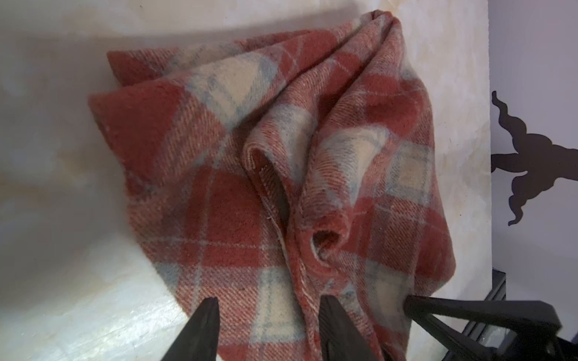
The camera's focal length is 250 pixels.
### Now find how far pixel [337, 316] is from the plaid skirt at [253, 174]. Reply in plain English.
As the crow flies, the plaid skirt at [253, 174] to pixel [337, 316] is 7.9 centimeters.

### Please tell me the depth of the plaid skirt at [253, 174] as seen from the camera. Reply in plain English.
In this image, the depth of the plaid skirt at [253, 174] is roughly 13.8 centimeters.

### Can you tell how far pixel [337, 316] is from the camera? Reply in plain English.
The distance between the lens and pixel [337, 316] is 8.4 centimeters.

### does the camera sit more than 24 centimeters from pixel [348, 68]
no

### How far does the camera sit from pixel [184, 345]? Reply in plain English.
The depth of pixel [184, 345] is 6.8 centimeters.

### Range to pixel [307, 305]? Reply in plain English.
The photo places pixel [307, 305] at a depth of 15.3 centimeters.

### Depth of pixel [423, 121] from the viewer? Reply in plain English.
Measured from the camera, pixel [423, 121] is 20.2 centimeters away.

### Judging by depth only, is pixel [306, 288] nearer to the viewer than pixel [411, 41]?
yes

